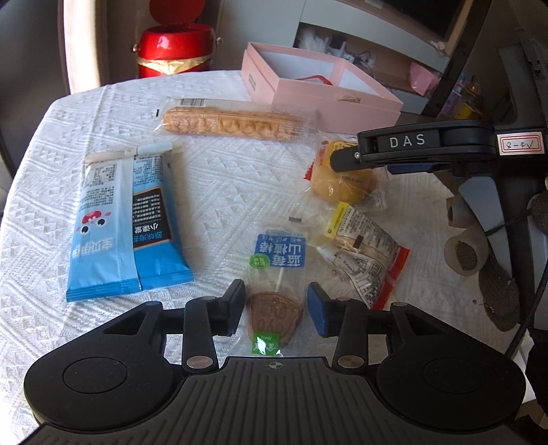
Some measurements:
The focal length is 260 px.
What is the range offset of the long biscuit tube at column 233, row 124 behind the white tablecloth at column 223, row 191?
[A] 17 mm
[B] 35 mm
[C] 71 mm
B
How do pixel column 339, row 327 and the blue label at column 279, row 260 compare, which is closer to the camera?
[A] the blue label at column 279, row 260
[B] pixel column 339, row 327
B
So how far away from us is the blue packet at column 126, row 223 in this picture?
[A] 159 mm
[B] 89 mm
A
Estimate the camera's range to pixel column 380, row 48.
[A] 820 mm
[B] 1671 mm
[C] 6944 mm
[D] 3407 mm
B
I'd like the distance from the camera to the bread at column 341, row 186.
[A] 200 mm
[B] 98 mm
A
between pixel column 262, row 272 and pixel column 373, row 51 which is further from camera
[A] pixel column 262, row 272
[B] pixel column 373, row 51
B
What depth does the camera see pixel column 298, row 127 at?
[A] 264 mm
[B] 569 mm
A
Which is closer to where the photo was taken from, pixel column 162, row 220 or pixel column 428, row 328?
[A] pixel column 428, row 328
[B] pixel column 162, row 220
A
